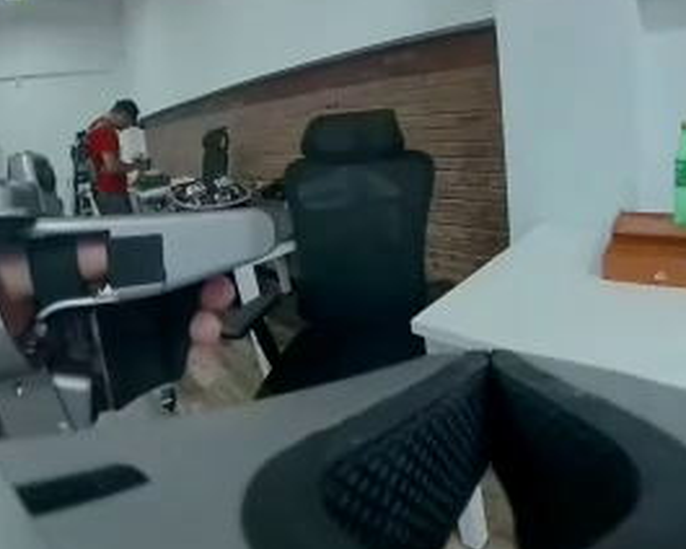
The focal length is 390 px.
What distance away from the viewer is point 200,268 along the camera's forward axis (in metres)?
0.179

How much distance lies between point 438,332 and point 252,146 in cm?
239.8

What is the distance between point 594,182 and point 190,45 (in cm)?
315.7

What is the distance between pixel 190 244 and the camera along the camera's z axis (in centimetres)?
17.4

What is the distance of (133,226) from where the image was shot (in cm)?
16.2

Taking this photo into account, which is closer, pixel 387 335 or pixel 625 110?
pixel 625 110

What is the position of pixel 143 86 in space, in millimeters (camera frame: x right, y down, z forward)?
(-2354, -1914, 4153)

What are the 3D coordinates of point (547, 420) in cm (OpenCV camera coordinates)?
(4.5, 3.7, 8.4)

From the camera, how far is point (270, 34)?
194.6 centimetres

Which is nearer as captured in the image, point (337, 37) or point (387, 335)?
point (387, 335)

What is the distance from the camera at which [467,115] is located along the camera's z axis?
4.416ft

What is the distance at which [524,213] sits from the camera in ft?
3.624

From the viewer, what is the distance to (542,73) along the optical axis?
882 mm

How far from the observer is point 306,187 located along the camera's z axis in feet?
4.396

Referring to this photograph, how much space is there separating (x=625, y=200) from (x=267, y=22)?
2015mm

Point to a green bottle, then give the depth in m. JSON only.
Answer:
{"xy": [682, 172], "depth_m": 0.592}

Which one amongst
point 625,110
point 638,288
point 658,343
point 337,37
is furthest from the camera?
point 337,37

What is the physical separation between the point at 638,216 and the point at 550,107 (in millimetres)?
402
